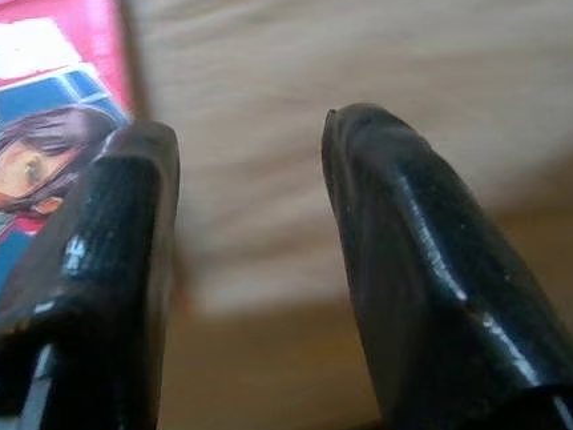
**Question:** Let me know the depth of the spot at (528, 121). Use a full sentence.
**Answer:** In this image, the depth of the spot at (528, 121) is roughly 18.0 centimetres.

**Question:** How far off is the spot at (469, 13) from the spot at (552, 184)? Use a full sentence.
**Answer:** Measured in 3D, the distance from the spot at (552, 184) to the spot at (469, 13) is 6.8 centimetres.

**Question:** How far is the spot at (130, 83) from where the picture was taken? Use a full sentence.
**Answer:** From the viewpoint of this photo, the spot at (130, 83) is 19.9 centimetres away.

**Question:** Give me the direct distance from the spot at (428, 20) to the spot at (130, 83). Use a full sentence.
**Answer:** Taking depth into account, the spot at (428, 20) and the spot at (130, 83) are 11.5 centimetres apart.

